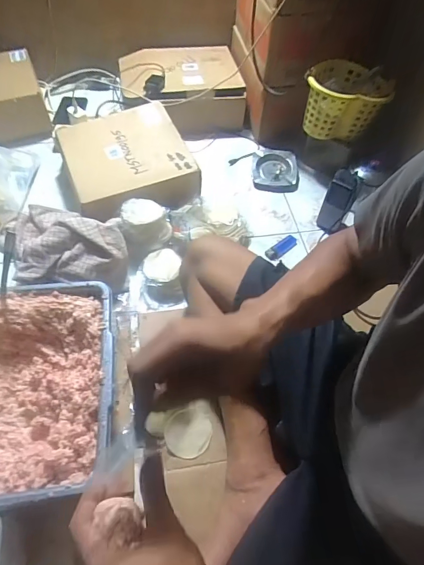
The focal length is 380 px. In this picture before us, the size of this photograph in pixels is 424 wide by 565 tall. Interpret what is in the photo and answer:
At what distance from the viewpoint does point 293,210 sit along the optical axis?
907 mm

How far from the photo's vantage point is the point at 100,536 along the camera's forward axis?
0.989 feet

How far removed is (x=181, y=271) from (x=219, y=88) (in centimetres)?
56.5

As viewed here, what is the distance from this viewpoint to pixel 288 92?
92.9 cm

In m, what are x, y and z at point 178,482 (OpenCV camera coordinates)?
(-0.049, 0.296, 0.561)

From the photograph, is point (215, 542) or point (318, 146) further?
point (318, 146)

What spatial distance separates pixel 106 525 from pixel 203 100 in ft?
3.056

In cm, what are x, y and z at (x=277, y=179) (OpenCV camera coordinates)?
(16.3, -25.7, 94.6)

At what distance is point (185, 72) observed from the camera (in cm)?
104.8

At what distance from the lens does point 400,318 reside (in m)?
0.312

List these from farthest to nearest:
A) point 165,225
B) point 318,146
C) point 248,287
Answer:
point 318,146, point 165,225, point 248,287

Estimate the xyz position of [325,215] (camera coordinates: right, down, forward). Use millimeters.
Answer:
(249, -147, 831)

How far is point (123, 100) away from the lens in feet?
3.408

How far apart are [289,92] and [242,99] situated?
13.2 cm

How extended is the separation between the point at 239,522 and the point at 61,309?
0.391 metres

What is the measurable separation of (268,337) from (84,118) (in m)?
0.818

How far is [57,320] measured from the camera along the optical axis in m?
0.584

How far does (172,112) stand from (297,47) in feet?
1.067

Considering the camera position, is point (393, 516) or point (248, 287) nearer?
point (393, 516)

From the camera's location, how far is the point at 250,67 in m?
0.873

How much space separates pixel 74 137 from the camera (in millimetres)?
825

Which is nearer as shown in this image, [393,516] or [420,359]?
[420,359]

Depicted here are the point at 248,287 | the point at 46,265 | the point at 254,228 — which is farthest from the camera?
the point at 254,228
